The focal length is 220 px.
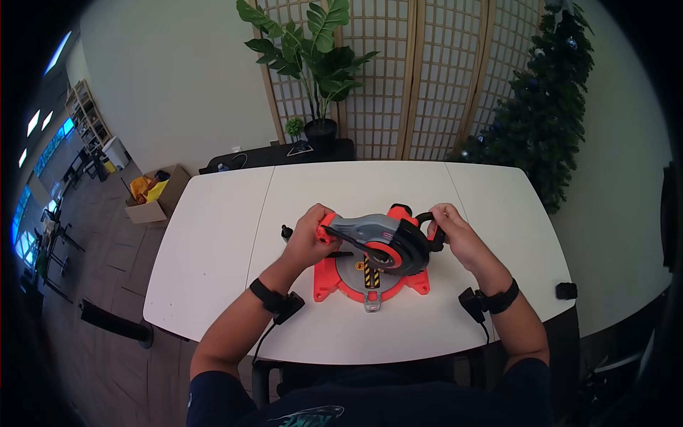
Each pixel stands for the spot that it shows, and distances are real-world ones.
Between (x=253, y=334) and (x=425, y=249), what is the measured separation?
307 millimetres

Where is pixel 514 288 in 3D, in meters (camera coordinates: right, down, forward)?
(0.274, 0.116, 0.263)

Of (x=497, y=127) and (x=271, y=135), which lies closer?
(x=497, y=127)

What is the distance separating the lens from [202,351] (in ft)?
0.805

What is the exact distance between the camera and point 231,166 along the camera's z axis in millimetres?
1195

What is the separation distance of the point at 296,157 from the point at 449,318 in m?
1.068

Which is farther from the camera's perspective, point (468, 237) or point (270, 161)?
point (270, 161)

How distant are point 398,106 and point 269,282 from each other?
3.805ft

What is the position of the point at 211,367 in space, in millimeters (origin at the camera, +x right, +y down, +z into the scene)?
(-212, 237, 233)

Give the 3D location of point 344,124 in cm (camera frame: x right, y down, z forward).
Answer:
(-1.2, -55.1, 122.5)

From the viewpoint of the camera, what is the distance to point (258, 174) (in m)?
0.702

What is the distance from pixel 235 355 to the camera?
270 millimetres

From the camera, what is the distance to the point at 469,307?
0.319 metres

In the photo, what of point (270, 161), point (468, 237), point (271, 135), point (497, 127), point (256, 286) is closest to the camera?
point (468, 237)

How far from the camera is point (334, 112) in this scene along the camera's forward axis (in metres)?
1.170

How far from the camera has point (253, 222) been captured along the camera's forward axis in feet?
1.914

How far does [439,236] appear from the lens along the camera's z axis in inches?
12.74

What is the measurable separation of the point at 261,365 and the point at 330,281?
29.1 centimetres

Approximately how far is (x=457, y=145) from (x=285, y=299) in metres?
1.417

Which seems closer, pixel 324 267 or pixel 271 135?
pixel 324 267

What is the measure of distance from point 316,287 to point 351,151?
101.4 centimetres

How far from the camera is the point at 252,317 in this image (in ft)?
0.988

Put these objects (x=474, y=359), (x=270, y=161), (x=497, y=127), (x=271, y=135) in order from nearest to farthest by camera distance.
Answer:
1. (x=474, y=359)
2. (x=497, y=127)
3. (x=270, y=161)
4. (x=271, y=135)
